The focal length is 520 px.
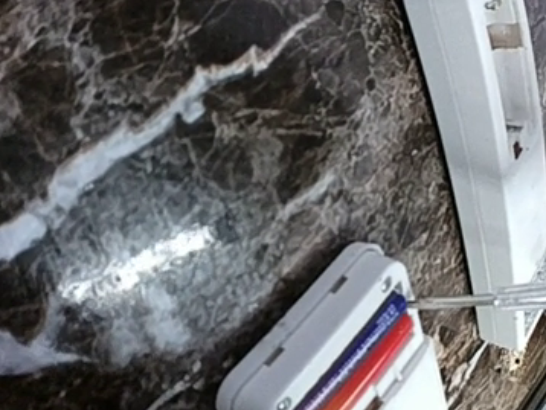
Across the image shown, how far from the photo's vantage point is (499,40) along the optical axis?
13.6cm

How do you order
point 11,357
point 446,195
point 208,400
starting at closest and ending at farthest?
point 11,357 < point 208,400 < point 446,195

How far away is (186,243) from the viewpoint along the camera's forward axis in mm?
93

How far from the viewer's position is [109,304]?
3.31 inches

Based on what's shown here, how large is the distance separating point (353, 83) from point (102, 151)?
2.42 inches

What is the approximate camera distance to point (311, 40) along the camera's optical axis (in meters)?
0.104

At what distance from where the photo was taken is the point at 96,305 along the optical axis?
82 mm

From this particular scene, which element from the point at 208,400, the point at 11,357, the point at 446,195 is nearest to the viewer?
the point at 11,357

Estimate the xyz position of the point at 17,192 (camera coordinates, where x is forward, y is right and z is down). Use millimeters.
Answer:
(70, -37, -1)

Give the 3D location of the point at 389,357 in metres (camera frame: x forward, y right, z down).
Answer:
(0.121, 0.028, 0.037)

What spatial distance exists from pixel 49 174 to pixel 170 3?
3.4 centimetres

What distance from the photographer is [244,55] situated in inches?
3.67

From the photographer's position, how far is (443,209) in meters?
0.157

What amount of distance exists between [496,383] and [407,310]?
0.507 ft

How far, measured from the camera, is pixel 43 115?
0.070 m

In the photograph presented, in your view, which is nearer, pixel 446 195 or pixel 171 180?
pixel 171 180

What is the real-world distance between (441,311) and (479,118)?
0.240ft

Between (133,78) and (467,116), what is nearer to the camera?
(133,78)

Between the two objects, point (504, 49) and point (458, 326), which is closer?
point (504, 49)

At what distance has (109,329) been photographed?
0.278 ft

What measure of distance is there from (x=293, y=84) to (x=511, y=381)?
0.782ft

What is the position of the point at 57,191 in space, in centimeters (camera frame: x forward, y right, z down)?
(7.4, -3.2, -0.2)

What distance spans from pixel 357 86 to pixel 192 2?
0.048 meters
